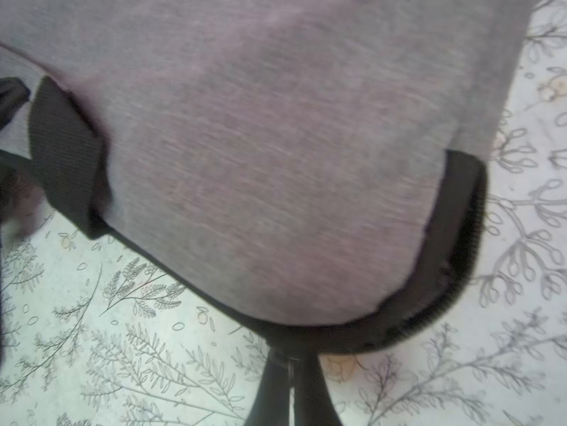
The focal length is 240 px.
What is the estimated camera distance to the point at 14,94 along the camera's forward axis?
4.62 inches

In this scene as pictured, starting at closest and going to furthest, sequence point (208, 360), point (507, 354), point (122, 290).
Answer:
1. point (507, 354)
2. point (208, 360)
3. point (122, 290)

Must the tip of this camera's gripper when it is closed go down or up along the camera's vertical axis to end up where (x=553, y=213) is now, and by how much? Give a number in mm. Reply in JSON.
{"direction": "up", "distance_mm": 50}

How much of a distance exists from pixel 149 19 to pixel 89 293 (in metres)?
0.156

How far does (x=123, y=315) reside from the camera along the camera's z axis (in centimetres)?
15.1

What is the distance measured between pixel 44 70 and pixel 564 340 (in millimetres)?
252

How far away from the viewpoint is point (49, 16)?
13.4 centimetres

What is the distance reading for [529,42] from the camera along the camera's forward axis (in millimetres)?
101

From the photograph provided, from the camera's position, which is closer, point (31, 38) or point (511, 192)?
point (511, 192)

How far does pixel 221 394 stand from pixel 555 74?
210 millimetres

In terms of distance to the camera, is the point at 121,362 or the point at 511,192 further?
the point at 121,362

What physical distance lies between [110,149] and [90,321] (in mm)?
124

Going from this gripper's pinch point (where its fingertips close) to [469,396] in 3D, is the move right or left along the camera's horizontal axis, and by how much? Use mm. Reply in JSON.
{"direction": "right", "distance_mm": 71}

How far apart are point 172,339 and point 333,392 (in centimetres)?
9.1

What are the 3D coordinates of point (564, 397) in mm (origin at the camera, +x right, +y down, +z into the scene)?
(105, 64, 85)

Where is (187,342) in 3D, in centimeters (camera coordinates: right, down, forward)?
(-5.3, 6.7, 13.5)

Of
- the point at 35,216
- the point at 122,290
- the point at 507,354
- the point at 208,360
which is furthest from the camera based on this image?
the point at 35,216

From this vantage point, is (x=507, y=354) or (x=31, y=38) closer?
(x=507, y=354)

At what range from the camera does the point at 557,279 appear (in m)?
0.090

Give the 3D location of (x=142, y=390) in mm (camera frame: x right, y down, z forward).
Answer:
(-81, 95, 141)

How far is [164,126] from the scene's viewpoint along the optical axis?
90 mm

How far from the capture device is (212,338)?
0.428 ft

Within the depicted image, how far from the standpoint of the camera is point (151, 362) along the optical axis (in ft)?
0.463

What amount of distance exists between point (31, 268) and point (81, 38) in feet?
0.520

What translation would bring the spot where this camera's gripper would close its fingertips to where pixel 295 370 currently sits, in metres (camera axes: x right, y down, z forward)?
(0.000, -0.005, -0.021)

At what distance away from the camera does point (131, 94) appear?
97mm

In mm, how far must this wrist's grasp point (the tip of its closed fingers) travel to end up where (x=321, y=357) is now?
26
